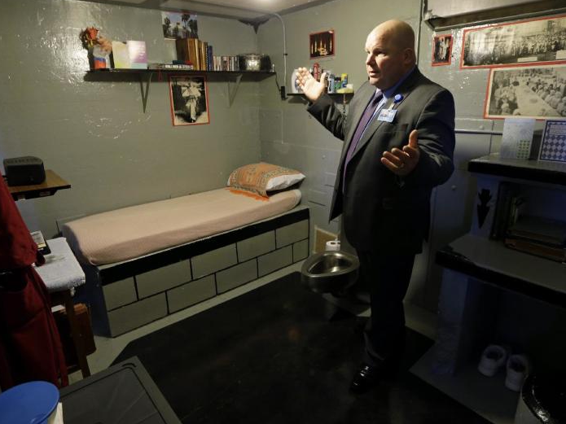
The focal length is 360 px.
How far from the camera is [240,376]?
207 cm

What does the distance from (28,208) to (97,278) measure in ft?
2.68

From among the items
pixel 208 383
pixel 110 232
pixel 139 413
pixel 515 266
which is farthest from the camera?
pixel 110 232

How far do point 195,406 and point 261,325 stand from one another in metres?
0.74

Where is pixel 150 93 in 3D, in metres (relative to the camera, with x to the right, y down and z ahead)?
(-1.12, -1.00, 3.04)

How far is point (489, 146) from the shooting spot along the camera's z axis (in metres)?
2.10

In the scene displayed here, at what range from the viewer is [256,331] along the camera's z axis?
2453 mm

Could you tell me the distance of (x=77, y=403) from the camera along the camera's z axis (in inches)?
41.5

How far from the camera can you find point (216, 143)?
3512mm

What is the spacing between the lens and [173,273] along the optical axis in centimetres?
260

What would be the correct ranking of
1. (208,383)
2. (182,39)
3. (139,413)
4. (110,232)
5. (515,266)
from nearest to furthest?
(139,413)
(515,266)
(208,383)
(110,232)
(182,39)

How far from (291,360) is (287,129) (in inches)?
83.1

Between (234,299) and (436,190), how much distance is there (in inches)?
65.6

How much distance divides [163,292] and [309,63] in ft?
7.17

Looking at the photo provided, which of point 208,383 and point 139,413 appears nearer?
point 139,413

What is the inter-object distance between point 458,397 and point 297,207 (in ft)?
6.46

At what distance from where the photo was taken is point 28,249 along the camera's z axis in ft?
4.43

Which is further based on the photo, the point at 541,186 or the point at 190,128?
the point at 190,128

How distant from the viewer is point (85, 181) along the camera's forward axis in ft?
9.29

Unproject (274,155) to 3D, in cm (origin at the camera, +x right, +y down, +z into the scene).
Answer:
(-9, -58, 369)

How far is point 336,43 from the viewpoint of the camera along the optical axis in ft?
9.24

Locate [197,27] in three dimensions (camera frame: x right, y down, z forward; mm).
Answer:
(-756, -1631, 3168)
